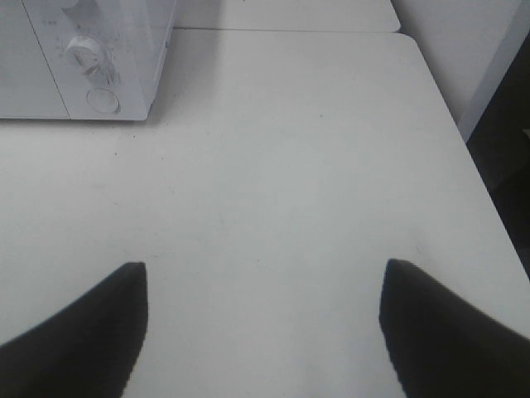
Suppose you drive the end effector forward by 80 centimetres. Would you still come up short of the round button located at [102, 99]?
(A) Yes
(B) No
B

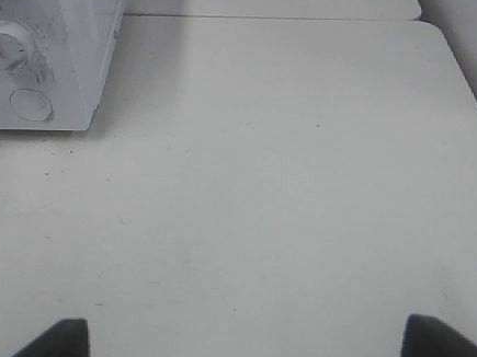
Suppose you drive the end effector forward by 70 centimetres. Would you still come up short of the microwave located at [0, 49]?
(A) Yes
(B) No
B

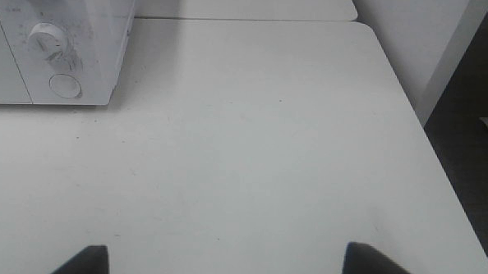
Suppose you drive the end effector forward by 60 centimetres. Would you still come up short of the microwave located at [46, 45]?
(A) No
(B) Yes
A

